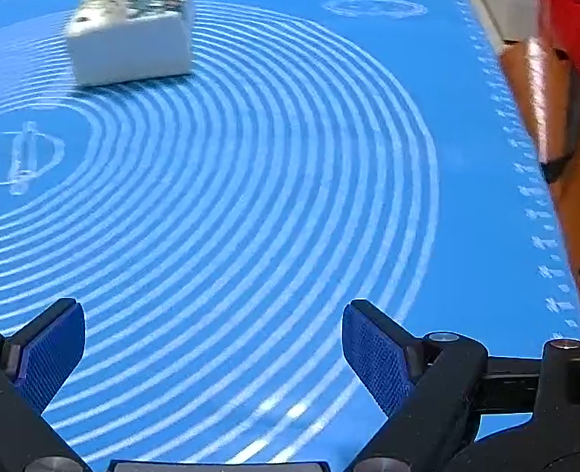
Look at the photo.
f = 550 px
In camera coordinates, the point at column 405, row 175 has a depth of thirty centimetres.
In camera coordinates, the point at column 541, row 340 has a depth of twenty-two centimetres.
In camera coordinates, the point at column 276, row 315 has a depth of twenty-four centimetres.
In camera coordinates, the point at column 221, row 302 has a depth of twenty-four centimetres.
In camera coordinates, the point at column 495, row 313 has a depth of twenty-three centimetres.
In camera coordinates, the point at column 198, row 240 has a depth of twenty-seven centimetres.
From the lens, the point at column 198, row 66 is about forty centimetres away.
